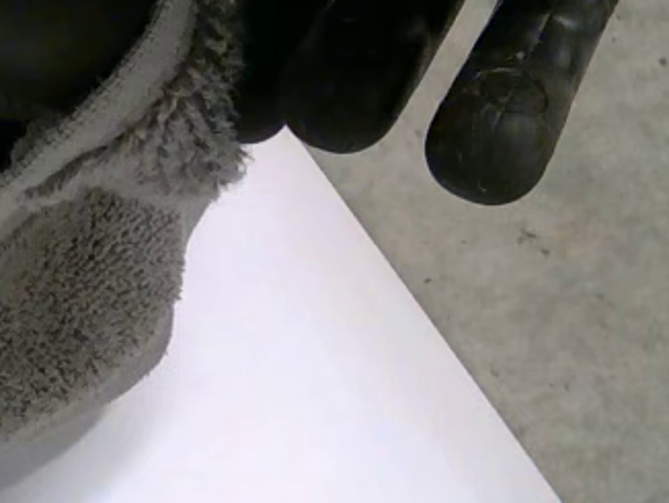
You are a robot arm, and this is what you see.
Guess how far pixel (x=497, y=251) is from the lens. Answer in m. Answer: From where the picture was taken, pixel (x=497, y=251) is about 0.685 meters away.
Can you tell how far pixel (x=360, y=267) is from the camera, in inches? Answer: Seen from the camera, pixel (x=360, y=267) lies at a depth of 25.3 inches.
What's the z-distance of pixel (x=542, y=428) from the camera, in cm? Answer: Looking through the camera, pixel (x=542, y=428) is about 70.9 centimeters away.
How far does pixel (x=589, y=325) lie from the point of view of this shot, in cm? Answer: Relative to the camera, pixel (x=589, y=325) sits at a depth of 68.2 centimeters.
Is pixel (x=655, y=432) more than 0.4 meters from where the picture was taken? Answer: yes
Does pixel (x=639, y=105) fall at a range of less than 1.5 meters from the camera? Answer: yes
